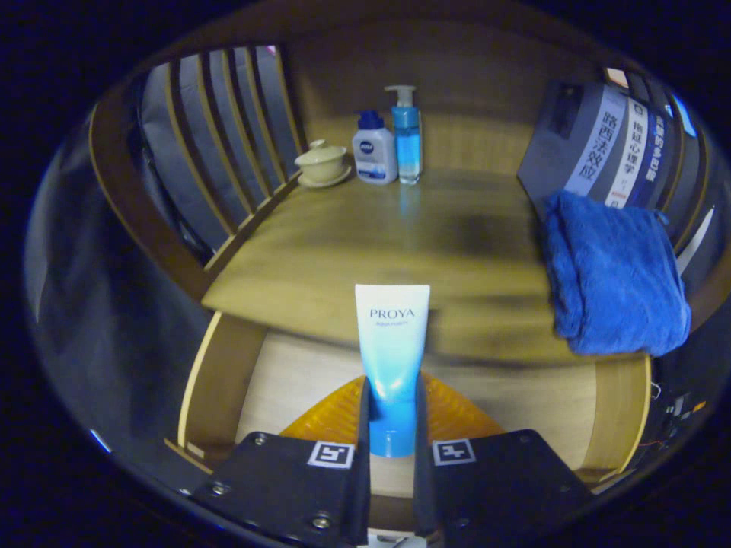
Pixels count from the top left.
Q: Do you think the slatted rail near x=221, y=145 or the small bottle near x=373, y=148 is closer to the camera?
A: the slatted rail
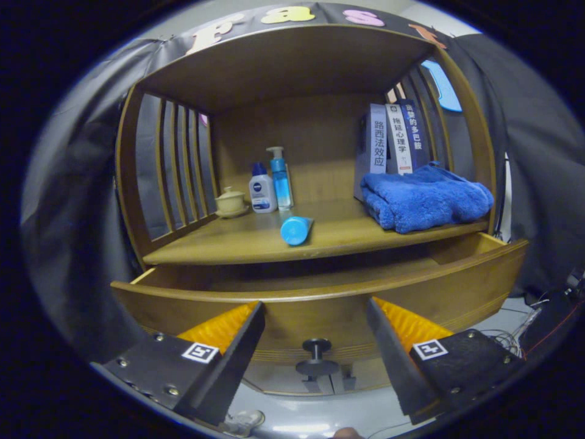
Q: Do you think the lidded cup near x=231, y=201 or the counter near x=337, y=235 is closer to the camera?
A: the counter
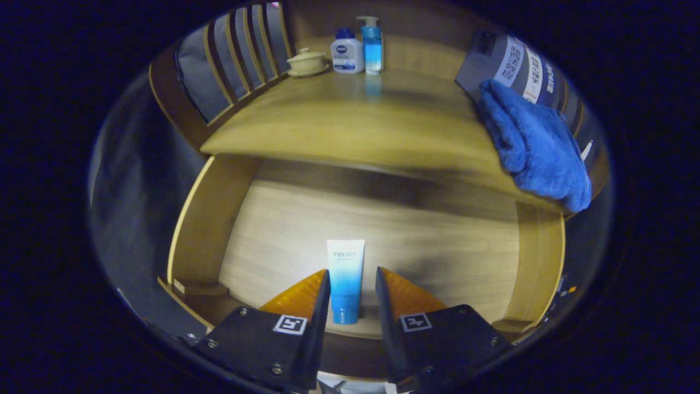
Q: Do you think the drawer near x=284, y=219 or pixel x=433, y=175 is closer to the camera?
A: pixel x=433, y=175
